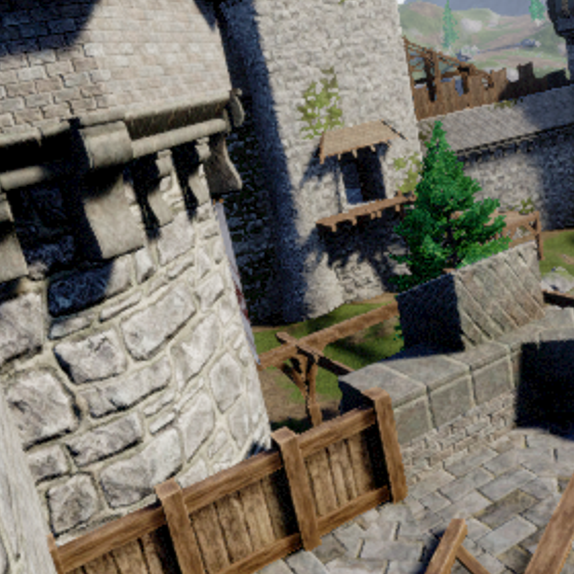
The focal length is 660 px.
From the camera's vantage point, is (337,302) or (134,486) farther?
(337,302)

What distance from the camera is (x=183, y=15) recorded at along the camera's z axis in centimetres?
786

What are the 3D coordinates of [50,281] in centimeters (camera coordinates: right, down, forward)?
(-241, -8, 670)

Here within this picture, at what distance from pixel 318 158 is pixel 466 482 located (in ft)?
108

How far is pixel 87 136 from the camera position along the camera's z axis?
5.94 m

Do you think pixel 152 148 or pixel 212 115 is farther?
pixel 212 115

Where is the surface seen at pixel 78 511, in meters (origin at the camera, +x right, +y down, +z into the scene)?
(-2.24, 2.39, 7.27)

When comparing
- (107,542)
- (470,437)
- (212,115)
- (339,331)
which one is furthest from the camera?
(339,331)

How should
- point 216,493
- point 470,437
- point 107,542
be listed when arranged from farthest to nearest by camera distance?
point 470,437
point 216,493
point 107,542

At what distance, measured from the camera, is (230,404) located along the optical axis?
922 centimetres

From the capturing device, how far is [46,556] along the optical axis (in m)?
4.80

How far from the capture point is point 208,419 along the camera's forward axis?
8.57 metres

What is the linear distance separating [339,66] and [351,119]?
10.6 feet

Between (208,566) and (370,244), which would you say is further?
(370,244)

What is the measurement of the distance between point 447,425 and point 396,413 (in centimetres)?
76

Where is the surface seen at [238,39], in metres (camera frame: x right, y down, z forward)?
(-2.84, -14.69, 37.78)

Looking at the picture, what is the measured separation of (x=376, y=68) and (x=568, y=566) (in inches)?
1465

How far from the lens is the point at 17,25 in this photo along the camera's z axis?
574cm

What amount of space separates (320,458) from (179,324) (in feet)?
8.23

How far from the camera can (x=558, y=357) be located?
7.65m

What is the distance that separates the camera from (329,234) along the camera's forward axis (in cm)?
4057

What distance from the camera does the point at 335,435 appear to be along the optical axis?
6.68 m

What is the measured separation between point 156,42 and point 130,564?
5.34m
